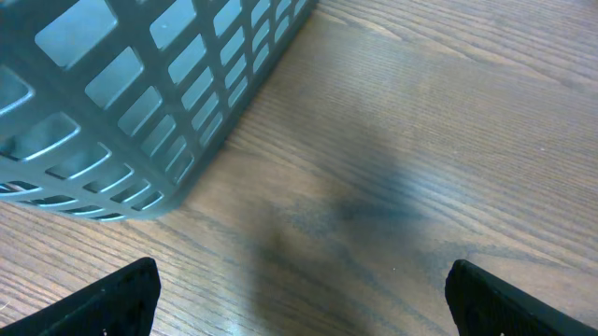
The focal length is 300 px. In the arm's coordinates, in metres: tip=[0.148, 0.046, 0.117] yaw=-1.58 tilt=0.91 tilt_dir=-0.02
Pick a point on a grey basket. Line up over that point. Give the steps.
Grey basket: at (121, 94)
Where the gripper would land: (295, 297)
Error right in the picture ≈ -0.068 m
Error up in the picture ≈ 0.064 m
Picture right, in the arm's axes = (cos(yaw), sin(yaw)) = (cos(-1.58), sin(-1.58)) = (-0.009, -1.000)
Picture up, in the arm's axes = (-sin(yaw), cos(yaw)) = (1.000, -0.009)
Move = error right * picture right + error up * picture up = -0.068 * (-0.009, -1.000) + 0.064 * (1.000, -0.009) = (0.065, 0.067) m
Goal = tip + move = (0.148, 0.046) + (0.065, 0.067) = (0.213, 0.113) m
Distance to move = sqrt(0.065^2 + 0.067^2) = 0.093 m
Lined up before moving (within 0.02 m)? 0.093 >= 0.02, so no
